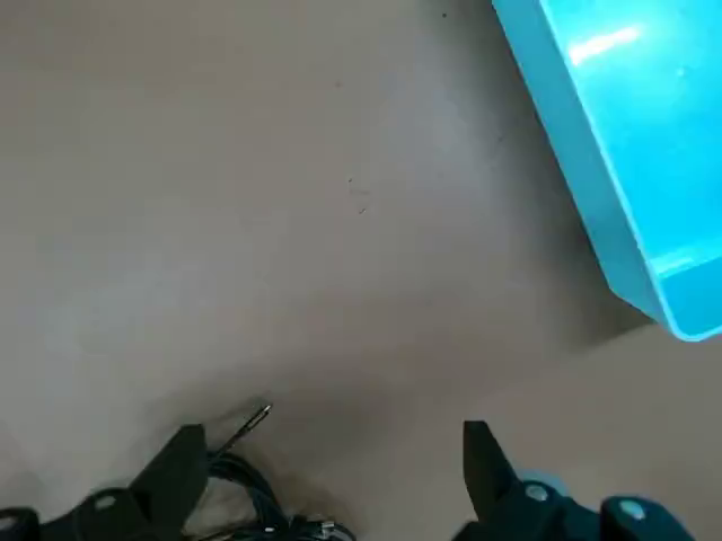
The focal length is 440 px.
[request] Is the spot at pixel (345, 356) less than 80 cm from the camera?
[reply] yes
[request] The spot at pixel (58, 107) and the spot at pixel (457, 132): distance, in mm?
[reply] Estimated: 367 mm.
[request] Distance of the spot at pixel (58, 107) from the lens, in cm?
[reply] Roughly 40.3 cm.
